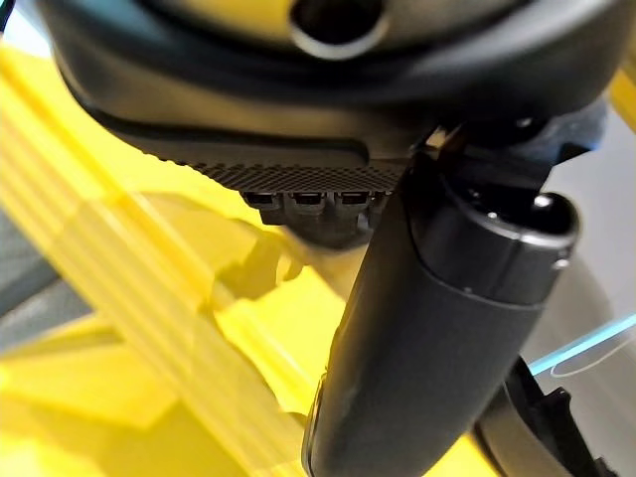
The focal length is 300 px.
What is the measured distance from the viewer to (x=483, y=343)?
6.1cm

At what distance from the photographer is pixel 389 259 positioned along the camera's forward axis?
0.066 metres

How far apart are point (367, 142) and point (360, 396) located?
0.059 meters

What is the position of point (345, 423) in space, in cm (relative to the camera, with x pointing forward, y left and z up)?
(7.9, -0.3, -4.5)

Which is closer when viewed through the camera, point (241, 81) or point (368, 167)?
point (241, 81)

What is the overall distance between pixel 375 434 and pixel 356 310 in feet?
0.108

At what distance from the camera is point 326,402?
0.085 metres

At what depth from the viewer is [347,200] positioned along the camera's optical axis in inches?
3.89

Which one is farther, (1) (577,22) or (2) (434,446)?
(2) (434,446)

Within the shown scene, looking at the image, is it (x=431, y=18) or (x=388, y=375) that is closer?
(x=431, y=18)

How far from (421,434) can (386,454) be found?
0.51 inches

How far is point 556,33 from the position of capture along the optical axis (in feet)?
0.131

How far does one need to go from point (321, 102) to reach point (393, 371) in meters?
0.057

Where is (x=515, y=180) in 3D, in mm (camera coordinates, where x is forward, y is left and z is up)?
(57, -34, 13)

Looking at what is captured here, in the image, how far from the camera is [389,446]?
7.9 centimetres

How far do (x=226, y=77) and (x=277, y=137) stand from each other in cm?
1.2

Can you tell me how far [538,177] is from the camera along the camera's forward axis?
5.7cm

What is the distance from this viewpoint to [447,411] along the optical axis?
7.0cm

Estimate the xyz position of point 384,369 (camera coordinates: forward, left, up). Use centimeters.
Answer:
(7.0, -1.2, -2.7)

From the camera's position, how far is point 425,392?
0.069m
